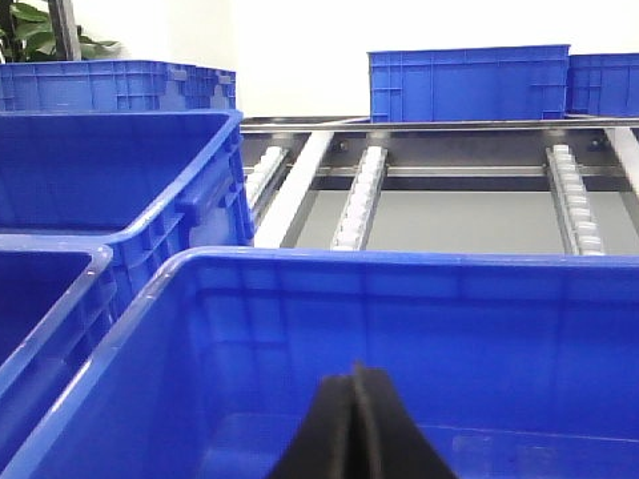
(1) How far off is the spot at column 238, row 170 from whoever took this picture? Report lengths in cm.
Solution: 77.0 cm
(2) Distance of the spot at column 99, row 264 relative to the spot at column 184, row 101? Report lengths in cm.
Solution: 124.3 cm
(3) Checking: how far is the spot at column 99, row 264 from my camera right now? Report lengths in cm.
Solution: 49.3 cm
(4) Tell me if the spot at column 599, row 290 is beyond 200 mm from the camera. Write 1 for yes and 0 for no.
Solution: 1
